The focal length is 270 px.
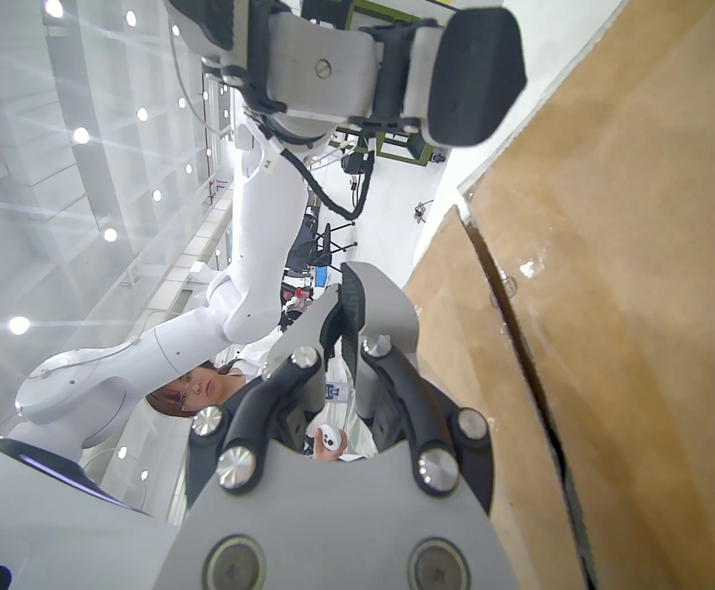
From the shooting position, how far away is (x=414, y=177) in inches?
78.79

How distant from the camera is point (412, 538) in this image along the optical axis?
4.5 cm

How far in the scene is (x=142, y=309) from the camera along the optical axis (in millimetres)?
4846

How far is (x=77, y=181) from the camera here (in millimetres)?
3491

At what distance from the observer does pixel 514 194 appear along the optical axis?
116 mm

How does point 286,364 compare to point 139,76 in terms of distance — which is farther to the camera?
point 139,76

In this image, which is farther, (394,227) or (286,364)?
(394,227)

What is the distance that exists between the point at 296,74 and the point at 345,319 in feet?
0.393

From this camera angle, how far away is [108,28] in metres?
3.284

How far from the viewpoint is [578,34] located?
220mm

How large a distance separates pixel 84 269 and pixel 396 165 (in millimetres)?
4642

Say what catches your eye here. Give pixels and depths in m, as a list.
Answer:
- box (613,279): 0.074 m

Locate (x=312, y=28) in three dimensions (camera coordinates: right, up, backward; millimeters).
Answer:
(-14, 119, -118)

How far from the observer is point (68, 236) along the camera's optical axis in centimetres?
349.1

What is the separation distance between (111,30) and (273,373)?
19.270ft

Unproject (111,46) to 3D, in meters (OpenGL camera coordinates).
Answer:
(-3.315, 3.394, -3.422)

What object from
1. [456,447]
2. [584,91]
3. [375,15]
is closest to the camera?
[456,447]

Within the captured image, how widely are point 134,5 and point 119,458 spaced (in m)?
6.671
